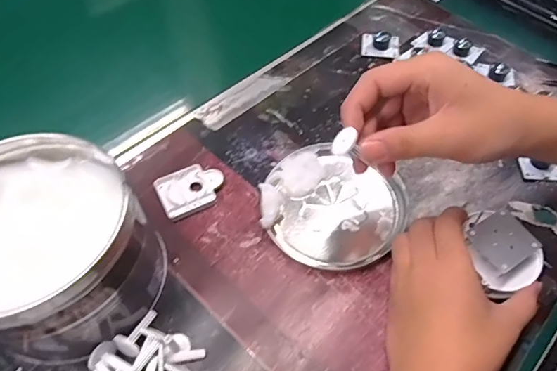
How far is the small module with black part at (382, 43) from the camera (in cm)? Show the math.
Edge pixels: (360, 45), (399, 45)
Real span: about 4.7 cm
Span in pixels = 399 - 360 = 39 px
Focal length: about 440 px
Depth = focal length * real span / span in pixels = 440 * 4.7 / 39 = 53.0 cm
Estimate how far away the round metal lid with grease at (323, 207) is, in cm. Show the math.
Edge pixels: (261, 206), (407, 206)
Real span: about 13.0 cm
Span in pixels = 407 - 261 = 146 px
Depth = focal length * real span / span in pixels = 440 * 13.0 / 146 = 39.2 cm
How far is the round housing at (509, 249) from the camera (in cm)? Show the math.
Edge pixels: (503, 211), (504, 298)
Real span: about 6.9 cm
Span in pixels = sqrt((504 - 503)^2 + (298 - 211)^2) = 87 px
Depth = focal length * real span / span in pixels = 440 * 6.9 / 87 = 34.9 cm
